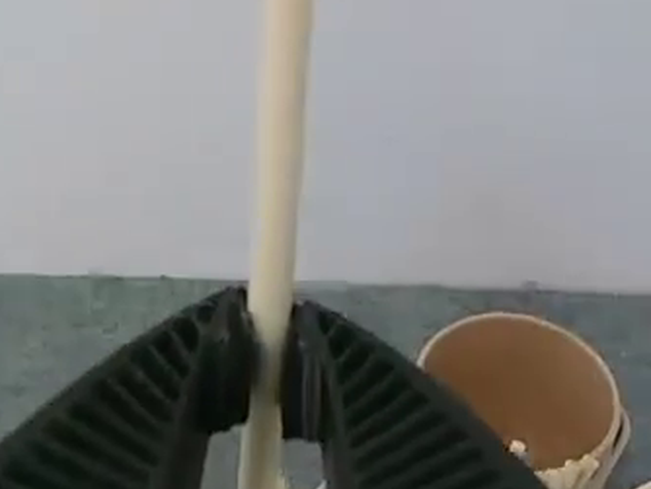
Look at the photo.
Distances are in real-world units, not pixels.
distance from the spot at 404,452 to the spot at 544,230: 56 cm.
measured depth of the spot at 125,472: 9 cm.
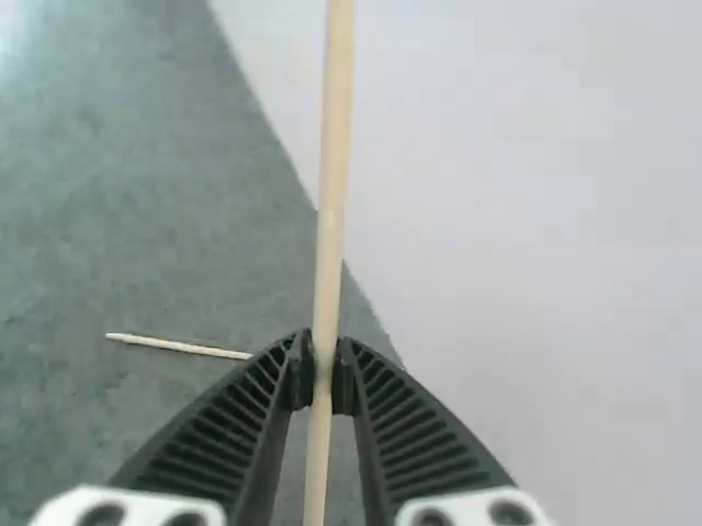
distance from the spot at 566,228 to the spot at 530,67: 13 cm.
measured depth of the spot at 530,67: 38 cm.
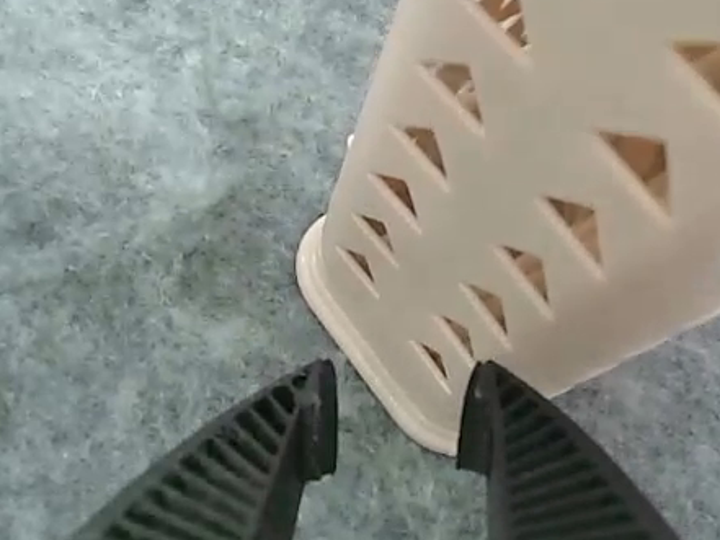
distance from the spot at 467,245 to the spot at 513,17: 4 cm.
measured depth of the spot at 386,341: 16 cm.
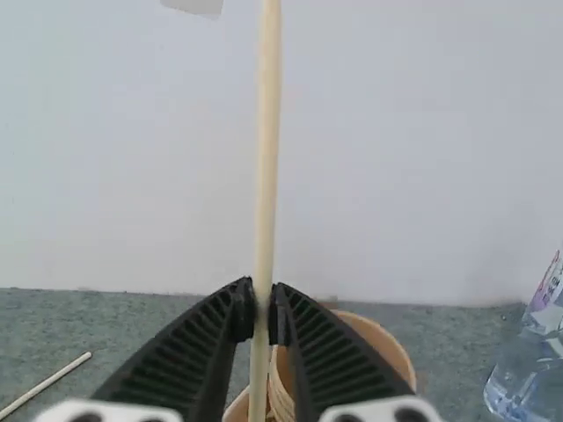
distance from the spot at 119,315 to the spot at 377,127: 36 cm.
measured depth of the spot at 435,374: 42 cm.
